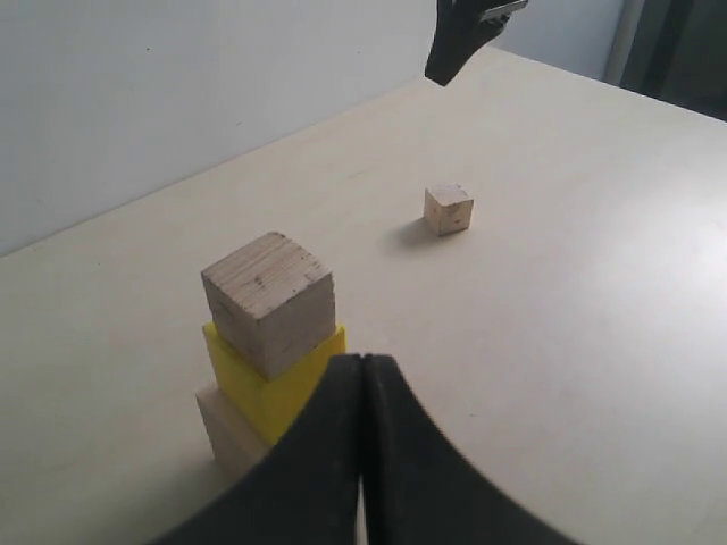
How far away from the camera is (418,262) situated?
58.9 cm

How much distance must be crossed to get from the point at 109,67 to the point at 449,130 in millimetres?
452

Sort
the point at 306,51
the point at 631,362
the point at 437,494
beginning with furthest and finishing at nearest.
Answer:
1. the point at 306,51
2. the point at 631,362
3. the point at 437,494

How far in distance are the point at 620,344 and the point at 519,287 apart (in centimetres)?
10.3

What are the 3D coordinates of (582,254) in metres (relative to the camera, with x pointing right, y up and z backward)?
(0.233, -0.008, -0.593)

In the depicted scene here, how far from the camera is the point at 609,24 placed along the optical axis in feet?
4.583

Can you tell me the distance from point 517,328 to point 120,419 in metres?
0.346

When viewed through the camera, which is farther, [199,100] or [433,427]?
[199,100]

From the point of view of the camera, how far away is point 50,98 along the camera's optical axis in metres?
0.572

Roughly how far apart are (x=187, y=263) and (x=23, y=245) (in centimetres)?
19.2

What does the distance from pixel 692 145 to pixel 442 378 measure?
21.30 inches

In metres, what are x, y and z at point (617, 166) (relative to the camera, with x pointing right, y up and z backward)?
(0.331, 0.105, -0.728)

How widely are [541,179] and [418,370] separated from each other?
34.7 centimetres

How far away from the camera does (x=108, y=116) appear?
0.622 metres

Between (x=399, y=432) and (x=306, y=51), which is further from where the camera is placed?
(x=306, y=51)

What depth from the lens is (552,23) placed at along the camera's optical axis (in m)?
1.199

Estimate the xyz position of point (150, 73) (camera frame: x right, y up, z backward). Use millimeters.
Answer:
(-236, 196, -631)

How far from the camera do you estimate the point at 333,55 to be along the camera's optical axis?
0.807 meters

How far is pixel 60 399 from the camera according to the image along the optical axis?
1.522 feet

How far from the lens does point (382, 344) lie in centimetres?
50.2

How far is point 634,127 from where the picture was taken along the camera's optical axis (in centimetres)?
80.9

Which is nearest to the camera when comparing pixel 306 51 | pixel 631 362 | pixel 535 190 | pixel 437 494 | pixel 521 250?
pixel 437 494
